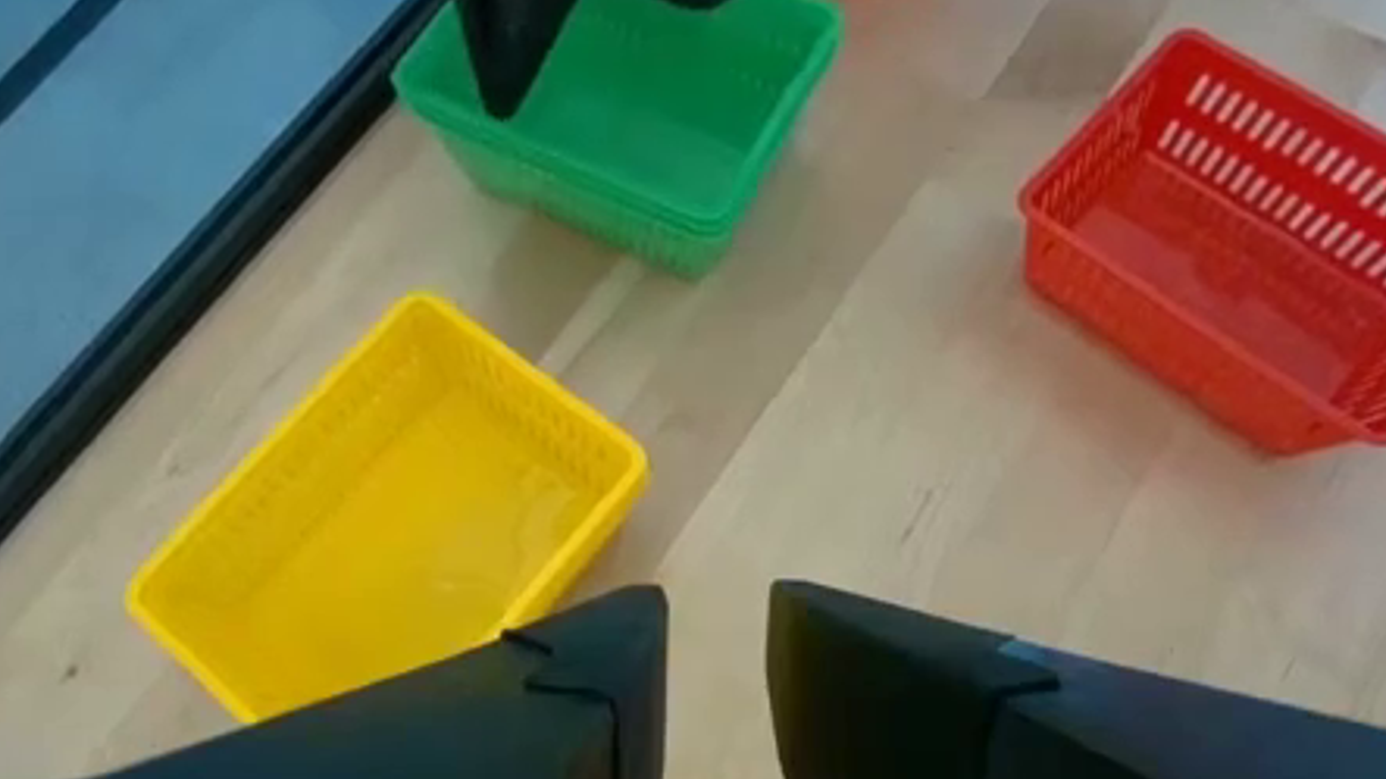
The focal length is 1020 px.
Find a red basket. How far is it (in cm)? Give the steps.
Location: (1271, 251)
Endpoints: (1173, 383), (1357, 119)
Apparent size = √((1357 − 1173)² + (383 − 119)²) = 322 px
Real size ≈ 12.6 cm
Distance from the camera = focal length × real size / apparent size = 1020 × 12.6 / 322 = 39.9 cm
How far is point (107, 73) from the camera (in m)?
1.495
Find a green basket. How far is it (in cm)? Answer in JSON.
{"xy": [639, 145], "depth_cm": 46.6}
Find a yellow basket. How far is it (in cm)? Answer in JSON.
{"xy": [408, 520], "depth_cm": 39.3}
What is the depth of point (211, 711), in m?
0.385
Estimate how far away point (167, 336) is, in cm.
44.6
